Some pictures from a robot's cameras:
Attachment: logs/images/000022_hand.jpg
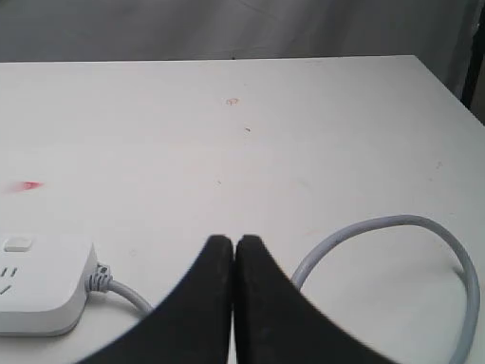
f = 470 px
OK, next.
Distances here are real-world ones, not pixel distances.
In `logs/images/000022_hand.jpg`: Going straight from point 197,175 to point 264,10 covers 59.0 centimeters.
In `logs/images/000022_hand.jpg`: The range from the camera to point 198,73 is 63.8 centimeters.
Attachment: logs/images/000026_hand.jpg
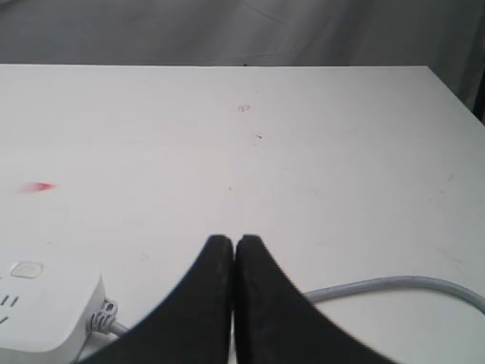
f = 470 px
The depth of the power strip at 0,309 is 28.8 centimeters.
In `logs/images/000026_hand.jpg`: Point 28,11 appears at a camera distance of 86.8 centimeters.
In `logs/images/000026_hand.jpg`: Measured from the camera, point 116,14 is 89.2 centimeters away.
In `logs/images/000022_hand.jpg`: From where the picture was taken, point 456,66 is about 104.9 centimeters away.
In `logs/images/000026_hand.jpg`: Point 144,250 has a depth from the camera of 37.3 centimeters.
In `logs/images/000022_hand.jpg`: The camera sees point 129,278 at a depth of 34.7 centimeters.
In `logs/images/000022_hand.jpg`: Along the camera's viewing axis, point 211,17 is 92.0 centimeters out.
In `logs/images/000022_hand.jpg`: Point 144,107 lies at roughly 55.6 centimeters from the camera.
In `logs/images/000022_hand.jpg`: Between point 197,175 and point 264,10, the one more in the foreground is point 197,175.
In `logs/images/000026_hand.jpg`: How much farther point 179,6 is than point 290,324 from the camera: 82.2 centimeters.
